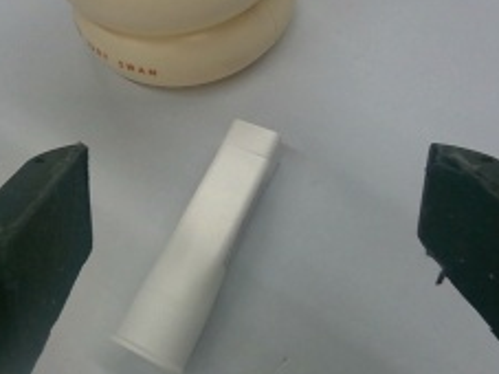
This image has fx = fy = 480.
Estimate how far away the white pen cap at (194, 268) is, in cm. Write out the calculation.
Actual span ≈ 8.6 cm
Edge pixels: (146, 357), (270, 129)
Span in pixels = √((270 - 146)² + (357 - 129)²) = 260 px
Depth = focal length × actual span / span in pixels = 480 × 8.6 / 260 = 15.9 cm
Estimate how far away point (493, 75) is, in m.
0.197
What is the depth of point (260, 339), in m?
0.157
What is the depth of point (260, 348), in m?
0.156
